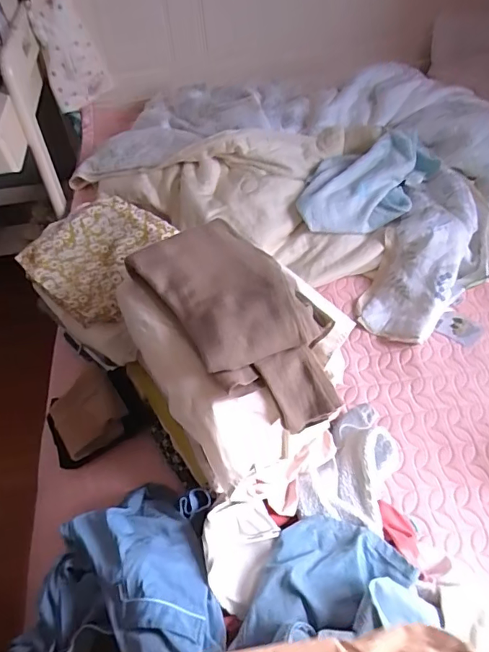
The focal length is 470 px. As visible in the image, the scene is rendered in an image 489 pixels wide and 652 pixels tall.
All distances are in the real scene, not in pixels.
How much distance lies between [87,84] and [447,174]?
971 mm

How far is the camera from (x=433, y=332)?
0.883 meters

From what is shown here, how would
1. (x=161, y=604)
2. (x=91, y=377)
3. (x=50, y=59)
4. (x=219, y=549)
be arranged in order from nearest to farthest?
(x=161, y=604)
(x=219, y=549)
(x=91, y=377)
(x=50, y=59)

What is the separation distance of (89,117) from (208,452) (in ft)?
3.910

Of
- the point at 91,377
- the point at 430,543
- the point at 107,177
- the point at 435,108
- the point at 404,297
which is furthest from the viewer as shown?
the point at 107,177

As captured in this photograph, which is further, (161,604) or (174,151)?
(174,151)

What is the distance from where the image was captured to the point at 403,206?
3.039 feet

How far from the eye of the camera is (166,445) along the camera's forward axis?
0.741 m

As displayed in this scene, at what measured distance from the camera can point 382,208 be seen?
0.936 m

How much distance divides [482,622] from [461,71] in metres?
1.260

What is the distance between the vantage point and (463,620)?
20.66 inches

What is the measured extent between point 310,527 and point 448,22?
4.164 feet

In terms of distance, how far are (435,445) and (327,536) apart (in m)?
0.267

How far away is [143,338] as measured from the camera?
1.955 feet

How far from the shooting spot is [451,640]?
377 millimetres

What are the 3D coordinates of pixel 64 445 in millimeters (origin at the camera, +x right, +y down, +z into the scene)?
(-280, 186, 731)

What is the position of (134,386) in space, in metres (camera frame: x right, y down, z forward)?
(-0.189, 0.105, 0.808)

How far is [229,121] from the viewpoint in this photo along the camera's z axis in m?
1.057

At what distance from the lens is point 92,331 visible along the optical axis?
2.462 ft

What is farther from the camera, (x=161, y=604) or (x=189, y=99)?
(x=189, y=99)

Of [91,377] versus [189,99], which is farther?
[189,99]

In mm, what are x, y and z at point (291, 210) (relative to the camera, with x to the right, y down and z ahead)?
(95, -236, 955)

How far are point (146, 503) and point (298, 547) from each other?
23.1cm
